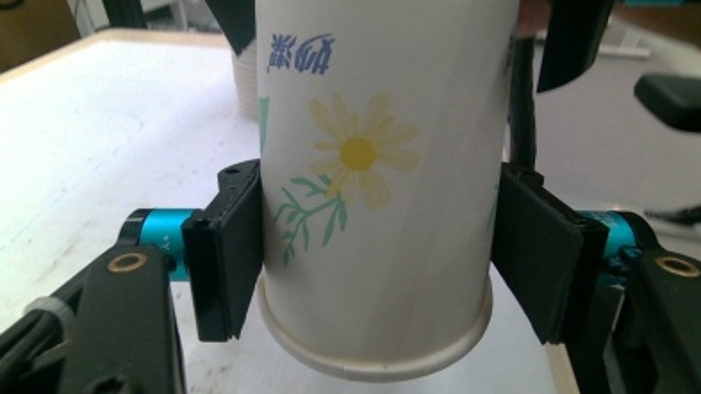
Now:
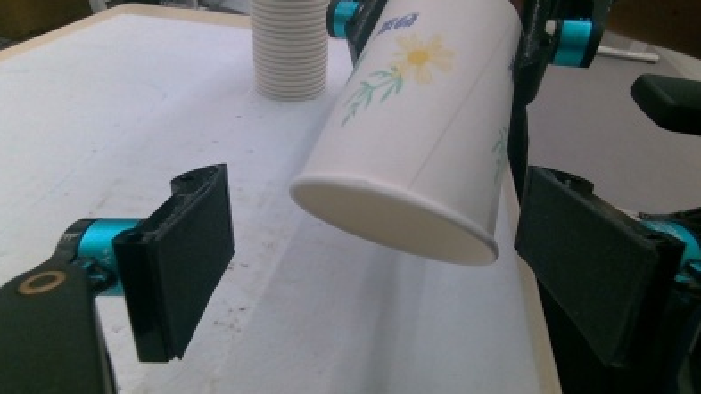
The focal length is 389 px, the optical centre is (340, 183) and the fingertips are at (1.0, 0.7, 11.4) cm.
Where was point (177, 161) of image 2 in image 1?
[154, 196]
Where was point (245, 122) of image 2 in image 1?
[227, 148]
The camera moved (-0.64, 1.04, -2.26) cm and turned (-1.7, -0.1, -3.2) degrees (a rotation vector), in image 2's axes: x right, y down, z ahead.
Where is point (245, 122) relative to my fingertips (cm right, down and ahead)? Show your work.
Match in image 1: (227, 148)
Lens distortion: small
With the camera's turn undone = (227, 148) rotated by (1.7, 0.1, 3.2) degrees = (230, 130)
Parallax in x = 230 - 245 = -15 px
Pixels from centre = 230 - 340 = -110 px
Depth = (focal length × move right - pixels from centre × move ahead) / parallax = (389 × (-0.64) - (-110) × (-2.26)) / (-15) = (-248.96 - 248.6) / (-15) = -497.56 / (-15) = 33.2 cm
Right of the camera = (x - centre x) × depth / focal length = (245 - 340) × 33.2 / 389 = -8.1 cm
Down from the camera = (y - centre y) × depth / focal length = (122 - 183) × 33.2 / 389 = -5.2 cm
From the fingertips = (right, down, depth) - fingertips = (-8.1, -5.2, 33.2) - (1.0, 0.7, 11.4) = (-9.1, -5.9, 21.8) cm
Between the fingers? no
